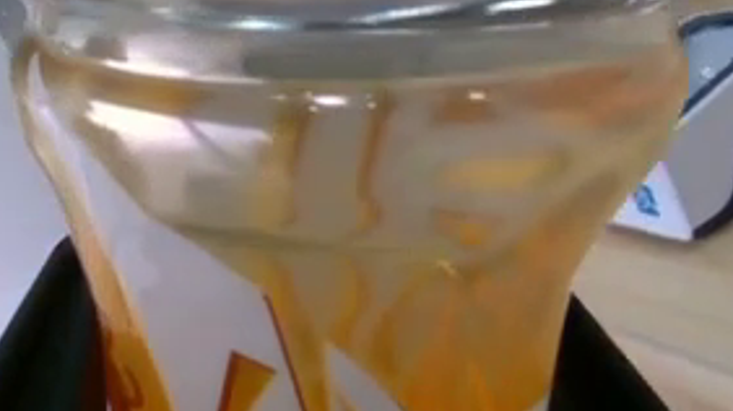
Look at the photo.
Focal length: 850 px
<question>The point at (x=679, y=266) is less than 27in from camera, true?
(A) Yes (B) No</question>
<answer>A</answer>
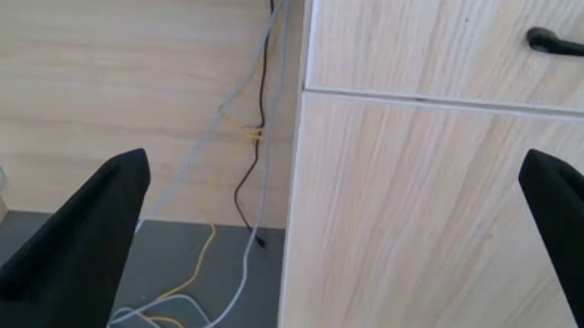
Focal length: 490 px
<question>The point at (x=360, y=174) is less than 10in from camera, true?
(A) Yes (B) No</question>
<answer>B</answer>
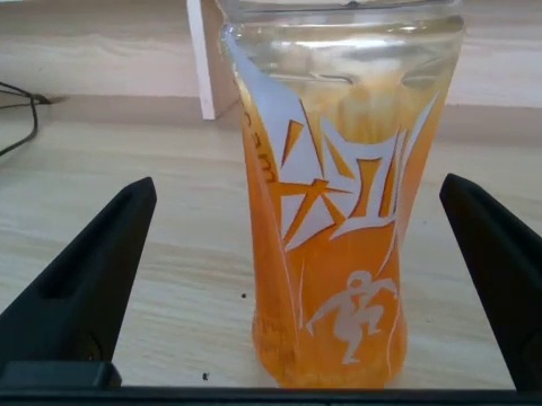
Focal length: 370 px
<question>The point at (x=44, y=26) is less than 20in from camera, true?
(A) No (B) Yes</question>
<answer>A</answer>
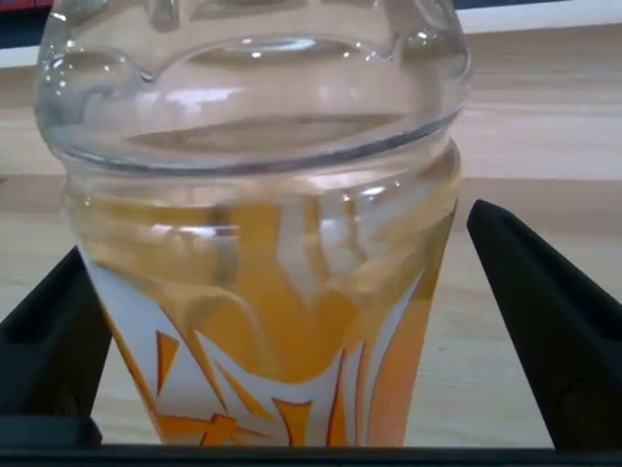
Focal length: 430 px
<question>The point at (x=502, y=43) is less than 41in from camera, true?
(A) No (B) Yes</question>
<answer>B</answer>
